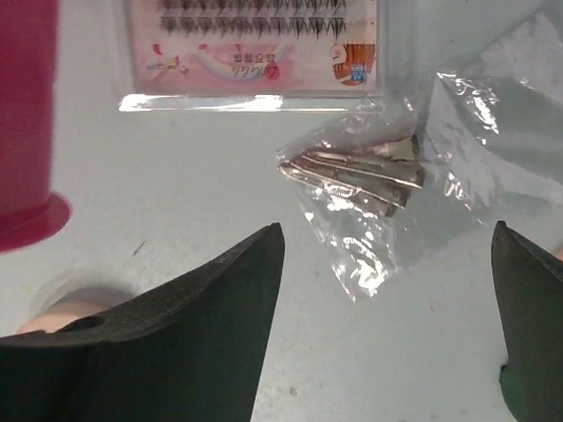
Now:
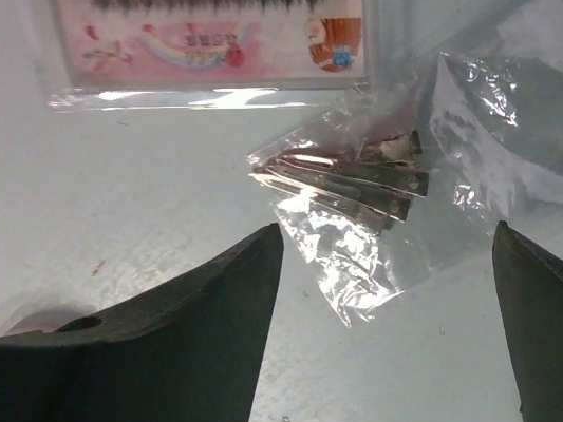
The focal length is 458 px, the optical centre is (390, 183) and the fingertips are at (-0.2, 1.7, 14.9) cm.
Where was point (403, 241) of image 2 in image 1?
[403, 226]
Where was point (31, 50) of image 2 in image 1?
[111, 61]
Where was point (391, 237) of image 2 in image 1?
[392, 222]
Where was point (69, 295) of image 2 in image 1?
[109, 273]
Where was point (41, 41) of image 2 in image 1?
[118, 55]
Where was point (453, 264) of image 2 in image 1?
[444, 246]
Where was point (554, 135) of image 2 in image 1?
[525, 140]
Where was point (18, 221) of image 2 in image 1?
[74, 205]
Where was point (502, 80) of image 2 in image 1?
[484, 95]
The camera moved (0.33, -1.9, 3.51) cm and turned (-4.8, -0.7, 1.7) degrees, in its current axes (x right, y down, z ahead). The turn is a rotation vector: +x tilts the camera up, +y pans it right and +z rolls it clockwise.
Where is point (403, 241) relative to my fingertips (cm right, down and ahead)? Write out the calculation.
Same point in image 1: (403, 226)
Lens distortion: small
Without the rotation = (403, 226) rotated by (4.8, 0.7, -1.7) degrees = (409, 187)
Shift in y = 187 − 241 = -54 px
Pixels from centre = 187 − 183 = 4 px
Depth = (focal length × move down − pixels from centre × move ahead) ÷ shift = (458 × (-1.9) − 4 × 3.51) ÷ (-54) = (-870.2 − 14.04) ÷ (-54) = -884.24 ÷ (-54) = 16.4 cm
Right of the camera = (x − centre x) × depth ÷ focal length = (403 − 390) × 16.4 ÷ 458 = 0.5 cm
Down from the camera = (y − centre y) × depth ÷ focal length = (241 − 183) × 16.4 ÷ 458 = 2.1 cm
From the fingertips = (right, down, depth) − fingertips = (0.5, 2.1, 16.4) − (-0.2, 1.7, 14.9) = (0.7, 0.4, 1.5) cm
Between the fingers? maybe
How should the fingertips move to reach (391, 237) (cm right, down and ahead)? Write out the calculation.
Same point in image 1: (392, 222)
Lens distortion: small
Without the rotation = (392, 222) rotated by (4.8, 0.7, -1.7) degrees = (398, 183)
Shift in y = 183 − 237 = -54 px
Pixels from centre = 183 − 183 = 0 px
Depth = (focal length × move down − pixels from centre × move ahead) ÷ shift = (458 × (-1.9) − 0 × 3.51) ÷ (-54) = (-870.2 − 0) ÷ (-54) = -870.2 ÷ (-54) = 16.1 cm
Right of the camera = (x − centre x) × depth ÷ focal length = (391 − 390) × 16.1 ÷ 458 = 0.0 cm
Down from the camera = (y − centre y) × depth ÷ focal length = (237 − 183) × 16.1 ÷ 458 = 1.9 cm
From the fingertips = (right, down, depth) − fingertips = (0.0, 1.9, 16.1) − (-0.2, 1.7, 14.9) = (0.2, 0.2, 1.2) cm
Between the fingers? maybe
